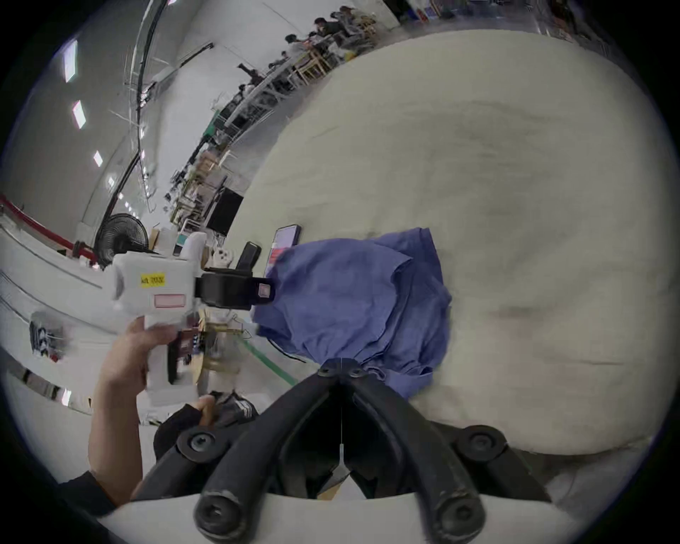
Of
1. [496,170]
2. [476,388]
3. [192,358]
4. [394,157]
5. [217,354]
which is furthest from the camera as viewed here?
[217,354]

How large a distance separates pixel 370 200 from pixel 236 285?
24.1cm

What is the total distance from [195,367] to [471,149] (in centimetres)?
156.2

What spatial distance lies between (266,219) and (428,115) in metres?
0.476

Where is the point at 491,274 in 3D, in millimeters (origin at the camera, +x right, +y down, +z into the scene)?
(165, 3, 179)

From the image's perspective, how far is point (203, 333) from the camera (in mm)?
974

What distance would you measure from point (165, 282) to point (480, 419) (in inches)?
14.00

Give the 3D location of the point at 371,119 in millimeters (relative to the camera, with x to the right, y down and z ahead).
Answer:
(78, -377, 400)

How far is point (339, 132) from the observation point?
0.461 meters

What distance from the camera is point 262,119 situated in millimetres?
4376

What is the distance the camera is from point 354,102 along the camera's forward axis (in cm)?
49.0

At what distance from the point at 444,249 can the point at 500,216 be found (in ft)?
0.284

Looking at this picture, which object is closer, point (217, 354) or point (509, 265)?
point (509, 265)

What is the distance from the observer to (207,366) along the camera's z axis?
3.359ft

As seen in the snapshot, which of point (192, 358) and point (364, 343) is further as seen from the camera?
point (192, 358)

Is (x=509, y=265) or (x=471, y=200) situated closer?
(x=509, y=265)

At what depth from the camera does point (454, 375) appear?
173 millimetres

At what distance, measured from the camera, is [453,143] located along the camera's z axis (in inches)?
9.86

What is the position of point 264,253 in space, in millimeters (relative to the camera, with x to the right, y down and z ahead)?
(-185, -45, 468)

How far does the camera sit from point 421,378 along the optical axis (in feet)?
0.548

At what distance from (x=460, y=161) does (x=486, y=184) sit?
59 mm

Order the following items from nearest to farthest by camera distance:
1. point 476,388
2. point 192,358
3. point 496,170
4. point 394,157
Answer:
point 476,388 → point 496,170 → point 394,157 → point 192,358

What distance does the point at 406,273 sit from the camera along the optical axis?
220mm
